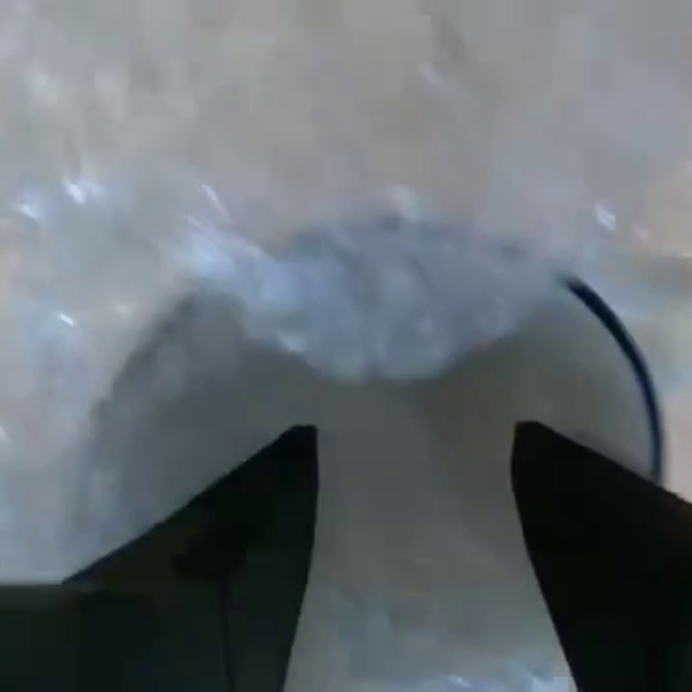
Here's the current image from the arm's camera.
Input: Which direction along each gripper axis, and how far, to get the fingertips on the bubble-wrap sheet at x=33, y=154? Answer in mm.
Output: 97 mm left; 46 mm up; 70 mm forward
